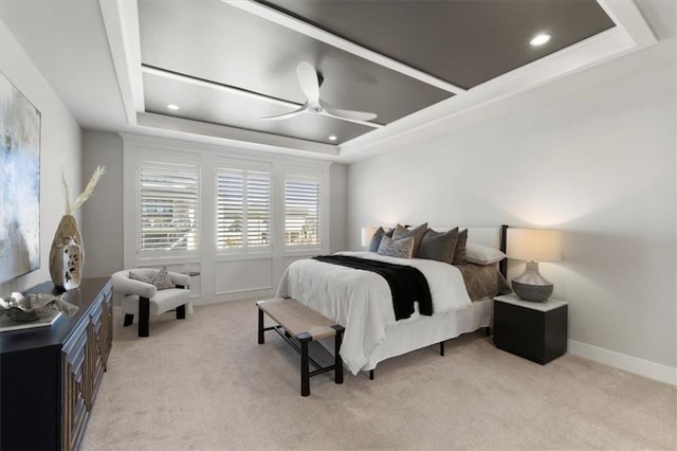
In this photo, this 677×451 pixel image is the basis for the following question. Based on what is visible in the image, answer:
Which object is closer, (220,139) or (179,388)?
(179,388)

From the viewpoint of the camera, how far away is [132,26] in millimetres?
2189

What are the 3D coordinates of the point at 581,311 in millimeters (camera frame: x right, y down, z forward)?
(2449, 870, 3047)

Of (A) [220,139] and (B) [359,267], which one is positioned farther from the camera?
(A) [220,139]

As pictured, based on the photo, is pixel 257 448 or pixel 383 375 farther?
pixel 383 375

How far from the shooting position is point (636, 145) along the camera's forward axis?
8.88 ft

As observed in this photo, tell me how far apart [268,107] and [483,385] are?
3739mm

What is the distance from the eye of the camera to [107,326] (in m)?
2.68

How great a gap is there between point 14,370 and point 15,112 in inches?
67.1

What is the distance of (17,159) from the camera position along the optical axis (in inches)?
79.8

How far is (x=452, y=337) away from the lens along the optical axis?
3.13 m

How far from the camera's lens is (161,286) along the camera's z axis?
13.1 feet

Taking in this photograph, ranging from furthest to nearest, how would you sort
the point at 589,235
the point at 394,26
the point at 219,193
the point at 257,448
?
the point at 219,193 > the point at 589,235 > the point at 394,26 > the point at 257,448

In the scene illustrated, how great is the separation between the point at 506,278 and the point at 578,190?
48.3 inches

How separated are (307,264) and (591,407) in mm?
2700

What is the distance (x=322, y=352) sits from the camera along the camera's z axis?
307 cm

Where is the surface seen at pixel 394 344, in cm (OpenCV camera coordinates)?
(50, 108, 274)

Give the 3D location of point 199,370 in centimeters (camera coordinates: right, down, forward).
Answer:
(-125, 129, 271)

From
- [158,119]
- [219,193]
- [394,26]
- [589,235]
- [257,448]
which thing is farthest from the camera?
[219,193]

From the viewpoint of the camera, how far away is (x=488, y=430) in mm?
1929

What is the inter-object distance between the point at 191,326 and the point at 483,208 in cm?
407

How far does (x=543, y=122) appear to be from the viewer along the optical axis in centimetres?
335

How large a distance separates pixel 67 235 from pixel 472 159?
14.7 feet
